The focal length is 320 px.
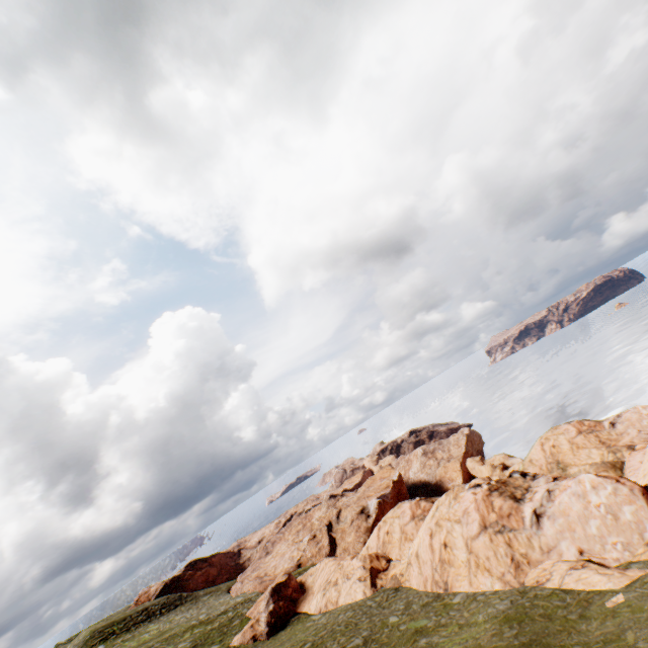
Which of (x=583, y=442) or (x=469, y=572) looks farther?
(x=583, y=442)

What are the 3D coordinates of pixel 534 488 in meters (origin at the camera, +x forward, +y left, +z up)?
(24.67, -16.00, -12.53)

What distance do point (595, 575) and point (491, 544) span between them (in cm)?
677

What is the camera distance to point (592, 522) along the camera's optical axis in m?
20.6

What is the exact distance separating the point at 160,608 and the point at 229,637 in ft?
112

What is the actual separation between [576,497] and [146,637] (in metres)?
57.8

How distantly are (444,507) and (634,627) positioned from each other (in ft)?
53.7

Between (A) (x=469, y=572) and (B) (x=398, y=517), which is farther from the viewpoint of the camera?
(B) (x=398, y=517)

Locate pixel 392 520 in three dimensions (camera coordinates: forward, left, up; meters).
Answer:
(39.94, -8.42, -24.27)

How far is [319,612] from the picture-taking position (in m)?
32.1

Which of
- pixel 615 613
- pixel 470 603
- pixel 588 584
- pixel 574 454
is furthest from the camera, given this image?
pixel 574 454

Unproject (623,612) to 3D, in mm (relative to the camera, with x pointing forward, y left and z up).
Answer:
(13914, -12849, -12370)

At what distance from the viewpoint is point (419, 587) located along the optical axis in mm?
26375

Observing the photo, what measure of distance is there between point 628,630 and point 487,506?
1300cm

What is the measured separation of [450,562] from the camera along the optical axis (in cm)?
2500

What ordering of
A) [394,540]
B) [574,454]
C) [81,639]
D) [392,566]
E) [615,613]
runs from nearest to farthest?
[615,613]
[392,566]
[394,540]
[574,454]
[81,639]

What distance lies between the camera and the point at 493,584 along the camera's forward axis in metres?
21.7

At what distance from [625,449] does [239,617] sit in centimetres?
4837

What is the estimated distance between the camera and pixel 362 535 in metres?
51.0

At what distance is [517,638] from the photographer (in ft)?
48.1

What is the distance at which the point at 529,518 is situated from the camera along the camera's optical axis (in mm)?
22984

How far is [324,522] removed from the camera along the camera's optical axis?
202ft

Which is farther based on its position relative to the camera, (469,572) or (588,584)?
(469,572)
